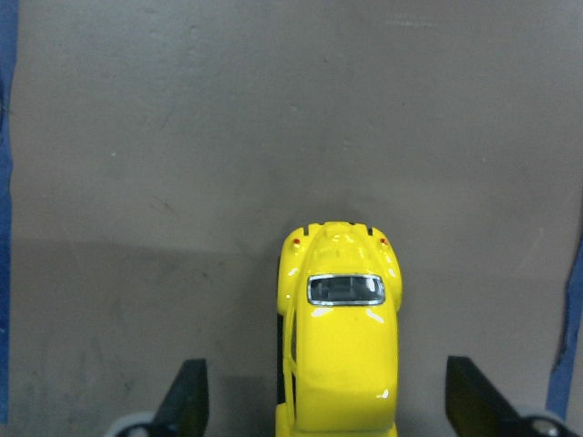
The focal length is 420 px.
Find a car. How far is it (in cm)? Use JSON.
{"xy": [339, 273], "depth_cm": 14.9}
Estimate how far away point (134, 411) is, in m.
0.177
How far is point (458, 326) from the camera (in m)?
0.179
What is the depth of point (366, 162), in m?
0.172
